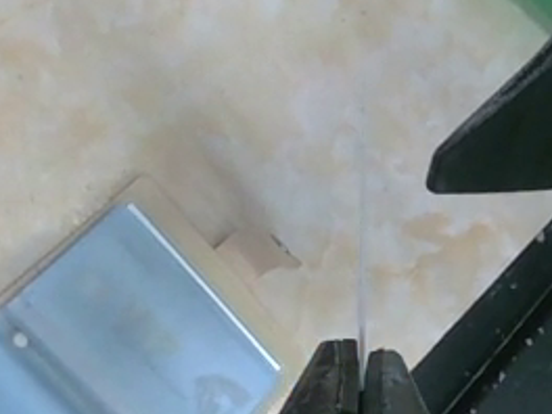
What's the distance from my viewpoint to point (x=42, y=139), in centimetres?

35.3 cm.

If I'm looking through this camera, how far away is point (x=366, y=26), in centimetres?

Approximately 43.3 cm.

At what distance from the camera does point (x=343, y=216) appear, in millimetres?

405 mm from the camera.

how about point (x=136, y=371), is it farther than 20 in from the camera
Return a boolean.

False

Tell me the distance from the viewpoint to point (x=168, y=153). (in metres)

Roughly 0.374 m.

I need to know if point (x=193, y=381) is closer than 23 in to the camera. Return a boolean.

True

